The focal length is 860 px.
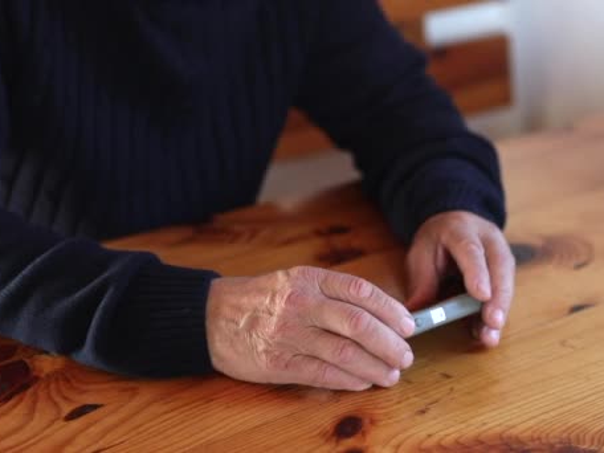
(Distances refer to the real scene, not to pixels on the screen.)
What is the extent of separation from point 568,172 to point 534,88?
76 centimetres

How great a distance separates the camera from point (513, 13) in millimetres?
1731

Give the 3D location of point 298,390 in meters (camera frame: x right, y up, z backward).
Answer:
(0.00, -0.13, -0.67)

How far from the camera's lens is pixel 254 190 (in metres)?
1.17

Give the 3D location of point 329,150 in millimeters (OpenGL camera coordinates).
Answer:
(54, 150, -1685)

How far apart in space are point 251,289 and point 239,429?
122 mm

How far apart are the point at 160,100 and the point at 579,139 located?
22.1 inches

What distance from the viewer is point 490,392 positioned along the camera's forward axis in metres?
0.63

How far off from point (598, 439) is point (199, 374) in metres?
0.31

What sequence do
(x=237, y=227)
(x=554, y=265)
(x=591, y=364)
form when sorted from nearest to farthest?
(x=591, y=364) < (x=554, y=265) < (x=237, y=227)

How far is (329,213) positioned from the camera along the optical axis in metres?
1.00

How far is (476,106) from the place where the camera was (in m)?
1.70

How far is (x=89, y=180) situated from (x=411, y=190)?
383 mm

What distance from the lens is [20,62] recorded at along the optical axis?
92 centimetres

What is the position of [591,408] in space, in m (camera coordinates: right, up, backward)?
(0.20, -0.13, -0.60)

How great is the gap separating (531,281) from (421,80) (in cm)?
35

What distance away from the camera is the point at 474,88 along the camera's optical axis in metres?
1.69

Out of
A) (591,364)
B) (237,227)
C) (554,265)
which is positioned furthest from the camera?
(237,227)

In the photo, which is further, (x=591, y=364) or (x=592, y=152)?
(x=592, y=152)

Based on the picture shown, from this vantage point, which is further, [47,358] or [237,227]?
[237,227]

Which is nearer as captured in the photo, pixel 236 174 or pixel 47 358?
pixel 47 358

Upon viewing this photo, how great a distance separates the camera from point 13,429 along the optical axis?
634mm

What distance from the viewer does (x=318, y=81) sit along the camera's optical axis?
1.10 metres
